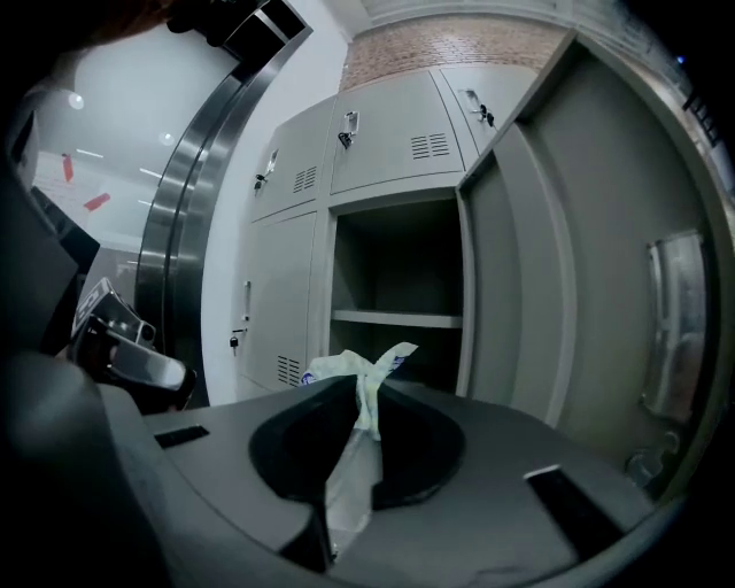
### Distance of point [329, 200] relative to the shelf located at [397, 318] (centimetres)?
Estimated: 28.0 cm.

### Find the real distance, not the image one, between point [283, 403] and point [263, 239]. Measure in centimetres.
The distance is about 46.6 cm.

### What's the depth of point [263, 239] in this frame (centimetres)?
Its depth is about 41.5 cm.

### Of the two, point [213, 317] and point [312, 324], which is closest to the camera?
Going with point [312, 324].

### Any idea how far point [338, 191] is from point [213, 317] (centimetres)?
Best guess: 48.7 cm.

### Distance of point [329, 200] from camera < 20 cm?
No.

